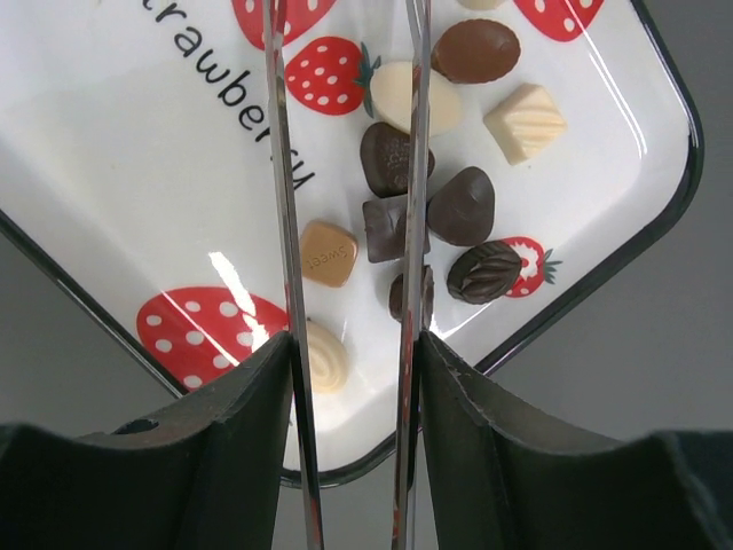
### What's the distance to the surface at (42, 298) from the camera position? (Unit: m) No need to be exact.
0.19 m.

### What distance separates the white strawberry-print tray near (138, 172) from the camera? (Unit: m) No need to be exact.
0.19 m.

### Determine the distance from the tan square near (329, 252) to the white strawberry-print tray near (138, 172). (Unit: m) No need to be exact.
0.09 m.

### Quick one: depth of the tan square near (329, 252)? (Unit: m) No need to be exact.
0.20 m.

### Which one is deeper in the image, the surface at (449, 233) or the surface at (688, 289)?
The surface at (688, 289).

